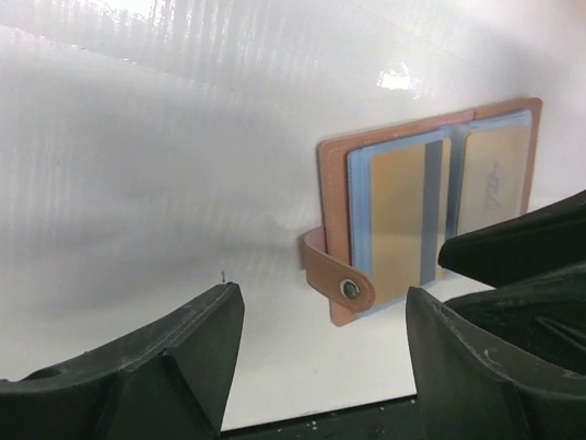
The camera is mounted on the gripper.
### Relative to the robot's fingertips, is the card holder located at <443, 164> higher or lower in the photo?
Higher

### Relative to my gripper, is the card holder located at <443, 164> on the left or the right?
Right

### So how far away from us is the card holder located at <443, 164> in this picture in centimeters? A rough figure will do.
24 cm

